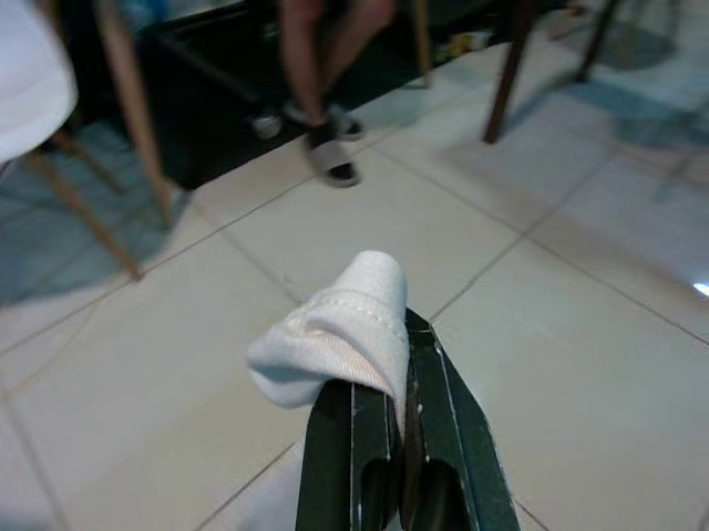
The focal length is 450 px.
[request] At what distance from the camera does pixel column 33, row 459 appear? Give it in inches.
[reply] 33.1 inches.
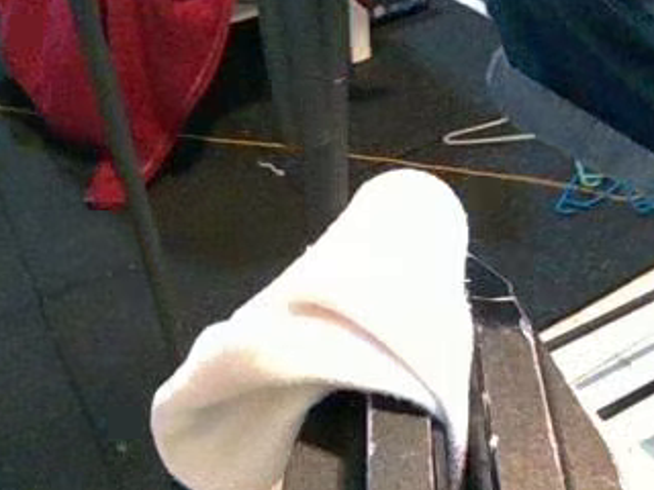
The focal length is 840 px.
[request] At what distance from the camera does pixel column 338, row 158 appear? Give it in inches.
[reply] 12.7 inches.
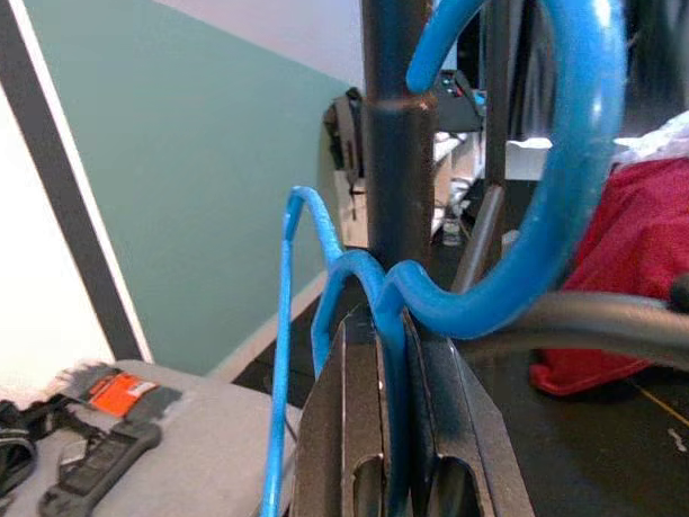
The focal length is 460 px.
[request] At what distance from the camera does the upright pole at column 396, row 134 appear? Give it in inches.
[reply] 4.0 inches.
